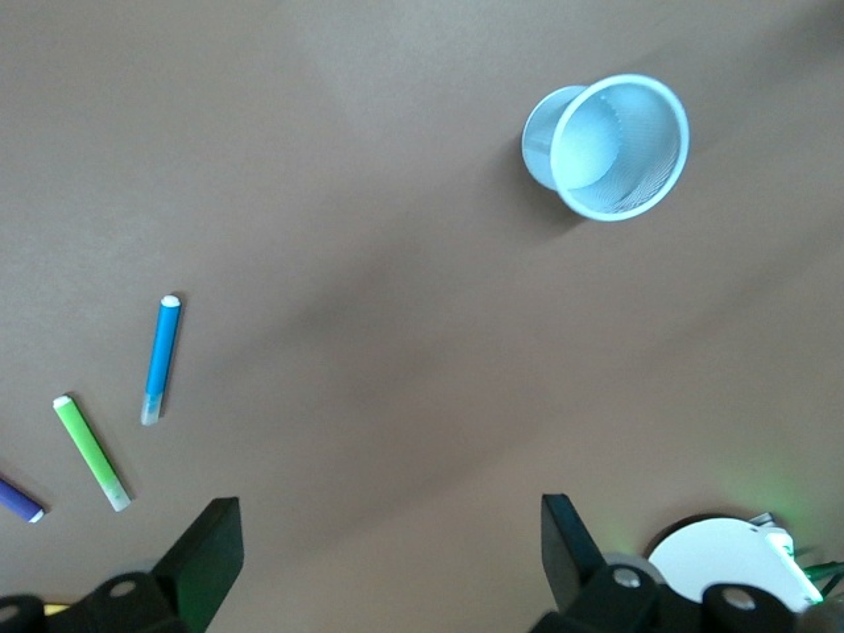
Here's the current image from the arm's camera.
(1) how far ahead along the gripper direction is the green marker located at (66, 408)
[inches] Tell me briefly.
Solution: Estimated 12 inches.
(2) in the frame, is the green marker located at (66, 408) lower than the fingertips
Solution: No.
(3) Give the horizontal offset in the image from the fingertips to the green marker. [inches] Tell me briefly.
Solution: Approximately 13 inches to the left.
